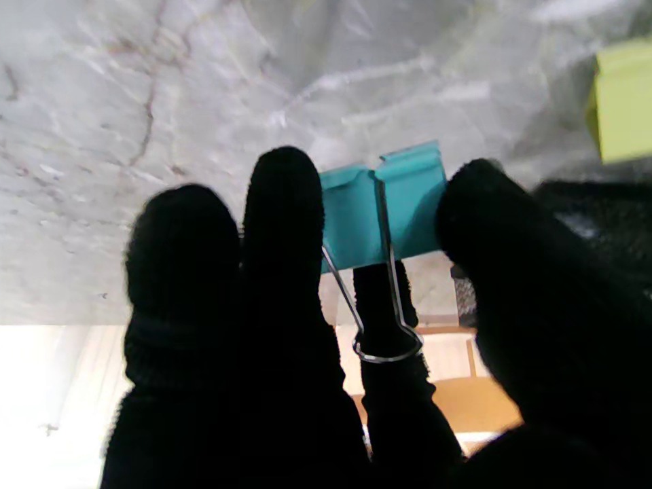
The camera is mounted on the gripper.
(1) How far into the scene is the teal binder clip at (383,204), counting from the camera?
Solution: That's 0.108 m.
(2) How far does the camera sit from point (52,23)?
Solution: 0.086 m.
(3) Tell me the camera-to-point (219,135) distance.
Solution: Around 0.123 m.
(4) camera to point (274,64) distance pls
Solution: Maybe 0.096 m.
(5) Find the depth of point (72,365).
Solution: The camera is 0.422 m from point (72,365).
